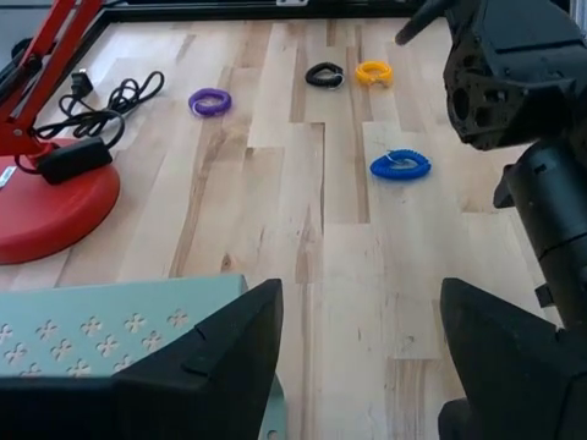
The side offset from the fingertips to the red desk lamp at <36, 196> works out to 28.2 cm left.
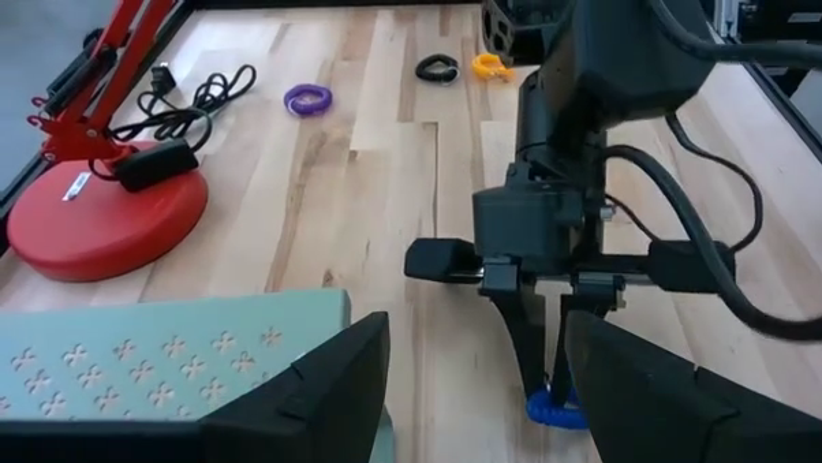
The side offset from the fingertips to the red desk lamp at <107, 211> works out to 28.3 cm left.
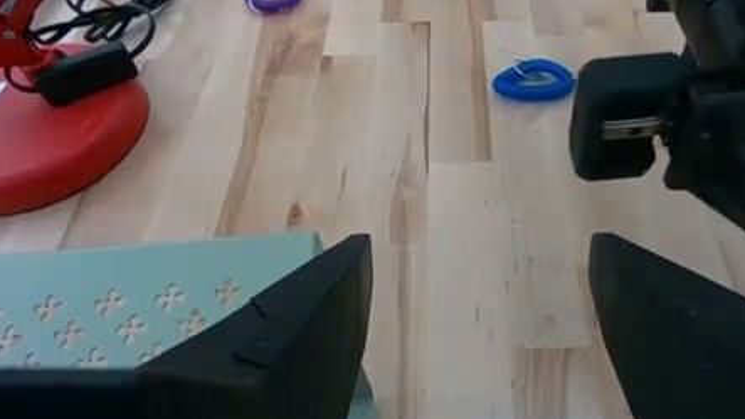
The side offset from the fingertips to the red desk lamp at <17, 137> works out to 28.6 cm left.
